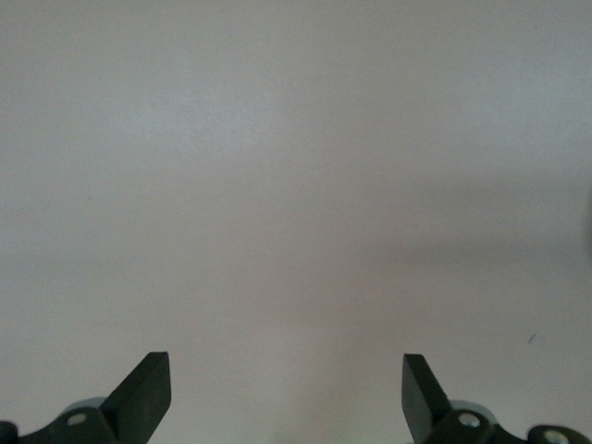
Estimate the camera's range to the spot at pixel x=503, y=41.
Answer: approximately 54.6 cm
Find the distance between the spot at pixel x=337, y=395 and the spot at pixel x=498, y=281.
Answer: approximately 32.9 cm
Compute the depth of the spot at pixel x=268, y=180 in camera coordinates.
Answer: approximately 61.1 cm
